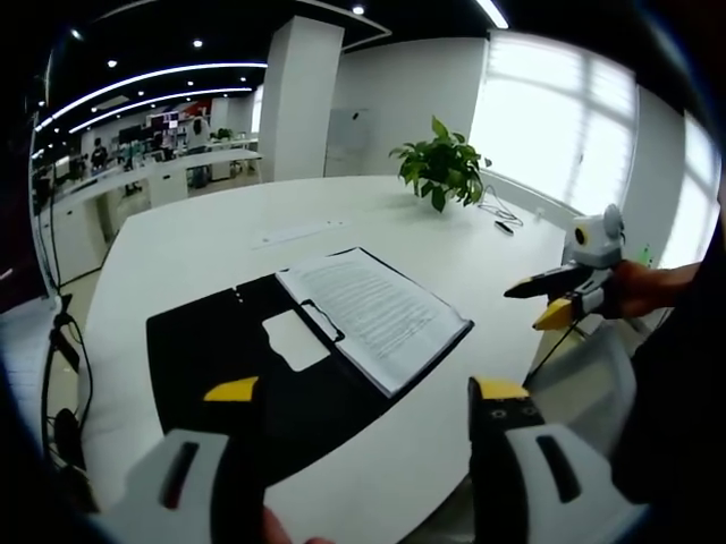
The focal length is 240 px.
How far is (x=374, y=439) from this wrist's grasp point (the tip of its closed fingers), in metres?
0.160

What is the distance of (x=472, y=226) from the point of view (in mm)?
884

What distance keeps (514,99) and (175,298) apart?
9.424 feet

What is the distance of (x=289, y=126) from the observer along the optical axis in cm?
234.4

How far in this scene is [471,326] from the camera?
38.9 cm

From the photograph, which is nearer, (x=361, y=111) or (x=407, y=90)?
(x=407, y=90)

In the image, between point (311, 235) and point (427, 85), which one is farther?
point (427, 85)

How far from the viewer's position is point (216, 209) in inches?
27.35

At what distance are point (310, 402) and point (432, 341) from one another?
194mm

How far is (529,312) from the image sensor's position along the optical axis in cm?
44.5

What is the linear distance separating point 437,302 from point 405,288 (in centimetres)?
6.5

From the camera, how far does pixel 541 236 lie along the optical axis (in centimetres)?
102.7

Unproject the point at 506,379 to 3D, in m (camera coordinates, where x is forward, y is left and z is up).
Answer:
(0.295, -0.218, -0.166)

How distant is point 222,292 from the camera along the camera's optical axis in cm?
37.3

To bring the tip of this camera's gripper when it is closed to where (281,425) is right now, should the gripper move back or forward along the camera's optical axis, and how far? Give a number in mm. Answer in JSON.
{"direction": "forward", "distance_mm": 97}

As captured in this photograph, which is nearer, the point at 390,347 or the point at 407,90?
the point at 390,347

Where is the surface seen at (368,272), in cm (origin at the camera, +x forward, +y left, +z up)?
(47.5, -0.5, -0.1)

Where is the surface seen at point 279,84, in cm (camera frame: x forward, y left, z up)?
(196.8, 97.7, 213.6)

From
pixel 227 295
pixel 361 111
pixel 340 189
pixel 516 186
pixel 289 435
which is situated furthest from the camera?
pixel 361 111

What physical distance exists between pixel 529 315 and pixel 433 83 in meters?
2.857

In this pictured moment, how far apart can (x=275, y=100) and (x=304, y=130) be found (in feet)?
1.862

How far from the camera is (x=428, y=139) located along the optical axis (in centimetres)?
240.7

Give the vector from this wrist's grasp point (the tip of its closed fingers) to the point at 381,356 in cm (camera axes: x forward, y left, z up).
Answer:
(19.1, -1.8, -5.5)

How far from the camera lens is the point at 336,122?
312.1cm

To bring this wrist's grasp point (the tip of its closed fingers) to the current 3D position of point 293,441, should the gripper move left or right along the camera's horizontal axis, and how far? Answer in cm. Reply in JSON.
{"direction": "left", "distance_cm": 8.0}

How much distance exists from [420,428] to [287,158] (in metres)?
3.011

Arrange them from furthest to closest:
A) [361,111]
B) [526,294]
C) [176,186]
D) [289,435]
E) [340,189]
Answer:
1. [361,111]
2. [176,186]
3. [340,189]
4. [526,294]
5. [289,435]
